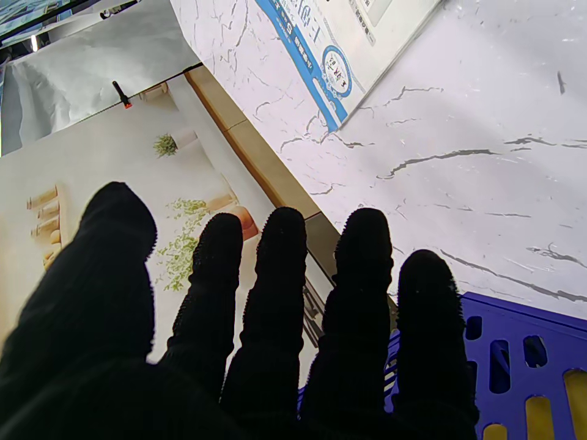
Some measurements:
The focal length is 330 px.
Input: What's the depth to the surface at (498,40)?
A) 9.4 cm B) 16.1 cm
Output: B
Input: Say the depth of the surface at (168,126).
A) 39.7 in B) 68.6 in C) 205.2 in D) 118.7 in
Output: A
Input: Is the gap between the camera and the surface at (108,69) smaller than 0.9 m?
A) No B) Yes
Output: A
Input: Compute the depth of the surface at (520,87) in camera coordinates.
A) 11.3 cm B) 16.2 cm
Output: B
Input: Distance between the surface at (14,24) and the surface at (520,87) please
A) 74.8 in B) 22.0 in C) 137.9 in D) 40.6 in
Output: A
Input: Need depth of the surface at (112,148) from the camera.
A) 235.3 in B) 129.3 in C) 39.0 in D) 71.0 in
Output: C
